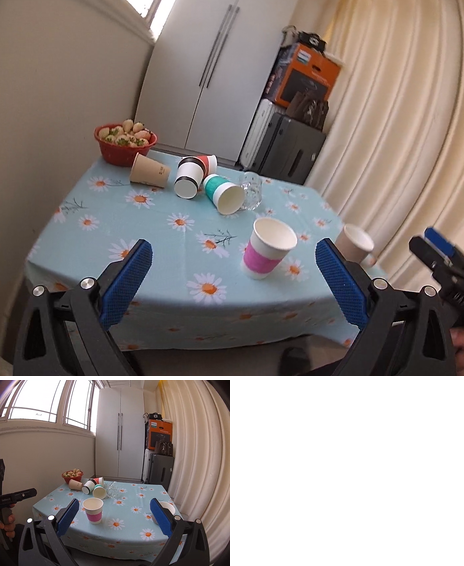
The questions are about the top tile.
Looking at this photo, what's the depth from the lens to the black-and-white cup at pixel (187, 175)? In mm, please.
around 458mm

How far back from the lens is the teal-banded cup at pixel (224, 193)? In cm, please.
around 43.8cm

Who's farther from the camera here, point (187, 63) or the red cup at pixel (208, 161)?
point (187, 63)

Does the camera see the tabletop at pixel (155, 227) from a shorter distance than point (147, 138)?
yes

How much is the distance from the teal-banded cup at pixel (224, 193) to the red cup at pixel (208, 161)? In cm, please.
around 14.4cm

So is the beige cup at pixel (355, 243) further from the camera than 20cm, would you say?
yes

